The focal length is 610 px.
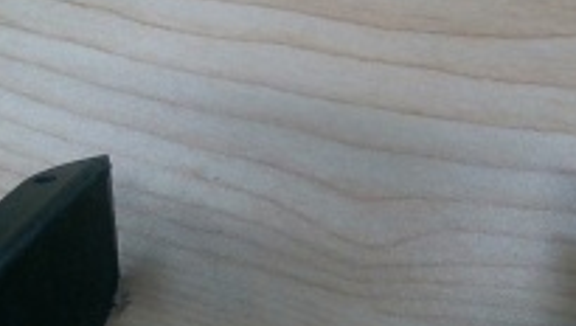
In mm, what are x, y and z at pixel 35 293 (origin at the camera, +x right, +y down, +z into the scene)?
(-28, 14, 68)

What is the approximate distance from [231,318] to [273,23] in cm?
6.1

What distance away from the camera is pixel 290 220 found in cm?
10.5

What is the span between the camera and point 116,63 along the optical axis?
12.3 cm

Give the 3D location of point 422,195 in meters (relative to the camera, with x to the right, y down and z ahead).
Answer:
(0.024, 0.006, 0.106)

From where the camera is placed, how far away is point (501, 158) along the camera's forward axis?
109mm

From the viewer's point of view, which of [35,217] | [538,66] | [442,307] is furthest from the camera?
[538,66]

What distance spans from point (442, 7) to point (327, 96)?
0.109ft

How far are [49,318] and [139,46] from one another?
6.8cm

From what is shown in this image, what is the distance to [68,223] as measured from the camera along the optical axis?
2.99 inches

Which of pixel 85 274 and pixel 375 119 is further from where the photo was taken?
pixel 375 119

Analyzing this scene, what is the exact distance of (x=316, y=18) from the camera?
12.6cm

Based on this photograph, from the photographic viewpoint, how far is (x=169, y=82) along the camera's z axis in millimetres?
120

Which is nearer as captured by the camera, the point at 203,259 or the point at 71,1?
the point at 203,259

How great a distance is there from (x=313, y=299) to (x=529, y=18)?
7.3 cm

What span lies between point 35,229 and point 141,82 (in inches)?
2.20

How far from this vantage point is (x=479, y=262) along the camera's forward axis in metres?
0.100

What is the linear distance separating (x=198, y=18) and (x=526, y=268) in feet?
0.262

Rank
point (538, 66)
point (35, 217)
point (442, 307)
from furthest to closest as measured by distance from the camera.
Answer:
point (538, 66) → point (442, 307) → point (35, 217)

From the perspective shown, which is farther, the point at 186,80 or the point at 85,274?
the point at 186,80

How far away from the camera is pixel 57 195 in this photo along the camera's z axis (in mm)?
76

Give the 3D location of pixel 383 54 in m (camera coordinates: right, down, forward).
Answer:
(0.019, -0.022, 0.121)

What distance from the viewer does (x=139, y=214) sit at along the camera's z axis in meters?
0.107
